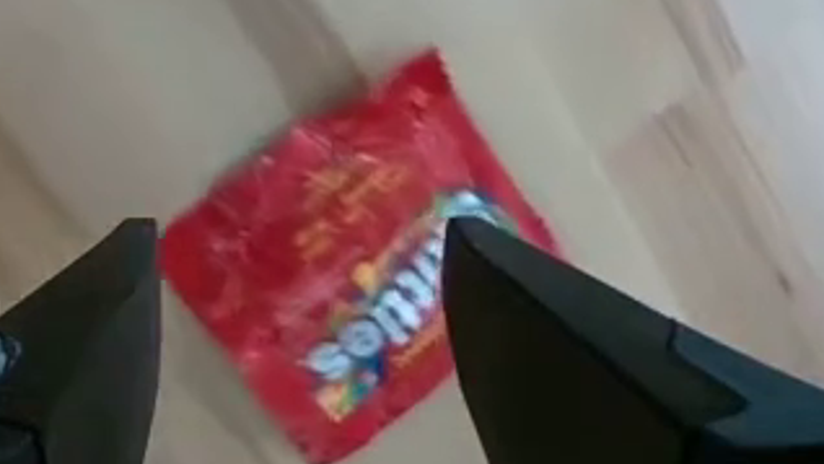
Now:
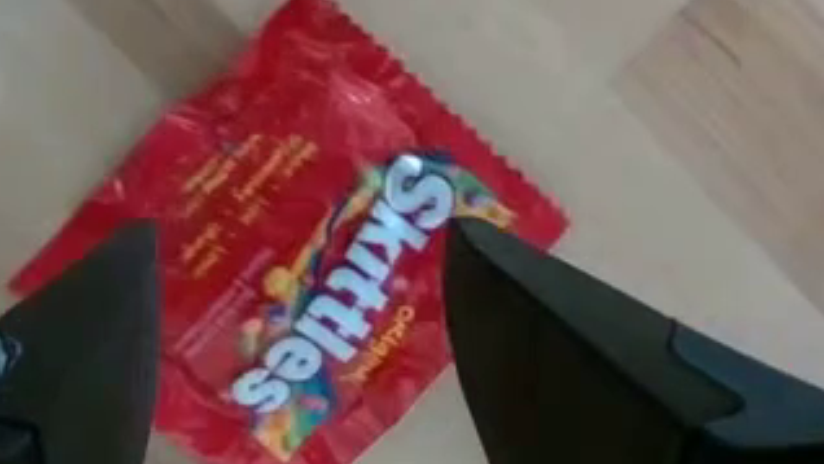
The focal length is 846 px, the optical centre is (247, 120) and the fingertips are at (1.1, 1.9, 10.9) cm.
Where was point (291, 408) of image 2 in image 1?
[348, 379]
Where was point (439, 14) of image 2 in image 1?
[499, 86]
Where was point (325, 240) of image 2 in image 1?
[400, 246]
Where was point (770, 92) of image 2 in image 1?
[703, 190]
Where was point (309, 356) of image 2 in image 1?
[373, 337]
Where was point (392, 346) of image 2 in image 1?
[432, 338]
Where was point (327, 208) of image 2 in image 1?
[406, 222]
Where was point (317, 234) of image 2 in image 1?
[395, 241]
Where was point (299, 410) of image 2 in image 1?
[353, 382]
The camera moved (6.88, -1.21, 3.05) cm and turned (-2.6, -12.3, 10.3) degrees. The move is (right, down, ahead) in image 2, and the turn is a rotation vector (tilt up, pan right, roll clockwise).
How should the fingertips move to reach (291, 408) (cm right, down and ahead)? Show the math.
In image 1: (348, 379)
Lens distortion: small
With the camera's turn undone = (348, 379) rotated by (2.6, 12.3, -10.3) degrees = (581, 311)
Shift in x = 581 - 291 = 290 px
Pixels from centre = 581 - 247 = 334 px
Depth = (focal length × move right - pixels from centre × move ahead) / shift = (846 × 6.88 - 334 × 3.05) / 290 = (5820.48 - 1018.7) / 290 = 4801.78 / 290 = 16.6 cm
Right of the camera = (x - centre x) × depth / focal length = (291 - 247) × 16.6 / 846 = 0.9 cm
Down from the camera = (y - centre y) × depth / focal length = (408 - 120) × 16.6 / 846 = 5.7 cm
Offset = (right, down, depth) - fingertips = (0.9, 5.7, 16.6) - (1.1, 1.9, 10.9) = (-0.2, 3.8, 5.7) cm
Is that point where the fingertips would close? no
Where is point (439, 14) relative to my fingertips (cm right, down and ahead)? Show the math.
In image 1: (499, 86)
Lens distortion: small
With the camera's turn undone = (499, 86) rotated by (2.6, 12.3, -10.3) degrees = (699, -24)
Shift in x = 699 - 439 = 260 px
Pixels from centre = 699 - 247 = 452 px
Depth = (focal length × move right - pixels from centre × move ahead) / shift = (846 × 6.88 - 452 × 3.05) / 260 = (5820.48 - 1378.6) / 260 = 4441.88 / 260 = 17.1 cm
Right of the camera = (x - centre x) × depth / focal length = (439 - 247) × 17.1 / 846 = 3.9 cm
Down from the camera = (y - centre y) × depth / focal length = (14 - 120) × 17.1 / 846 = -2.1 cm
Offset = (right, down, depth) - fingertips = (3.9, -2.1, 17.1) - (1.1, 1.9, 10.9) = (2.8, -4.0, 6.2) cm
Is that point where the fingertips would close? no
